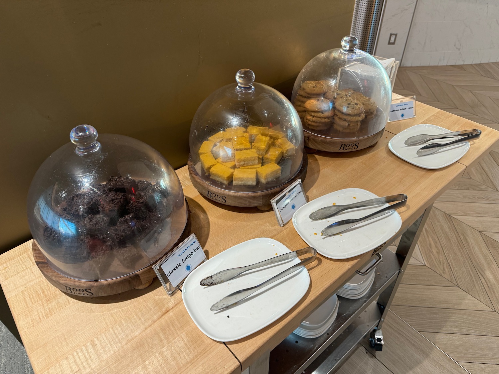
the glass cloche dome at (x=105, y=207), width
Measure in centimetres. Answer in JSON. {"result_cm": 25.4}
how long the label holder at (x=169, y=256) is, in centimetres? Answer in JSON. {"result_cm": 9.9}
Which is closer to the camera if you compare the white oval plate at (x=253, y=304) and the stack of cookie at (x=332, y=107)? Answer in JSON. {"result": "white oval plate"}
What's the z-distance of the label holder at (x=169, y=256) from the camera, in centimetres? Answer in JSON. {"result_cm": 79.5}
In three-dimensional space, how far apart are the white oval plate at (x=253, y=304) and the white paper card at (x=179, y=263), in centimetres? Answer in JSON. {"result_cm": 14.4}
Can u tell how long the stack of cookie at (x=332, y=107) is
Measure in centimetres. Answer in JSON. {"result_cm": 18.2}
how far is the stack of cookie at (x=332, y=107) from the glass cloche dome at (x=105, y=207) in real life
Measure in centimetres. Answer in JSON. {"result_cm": 55.6}
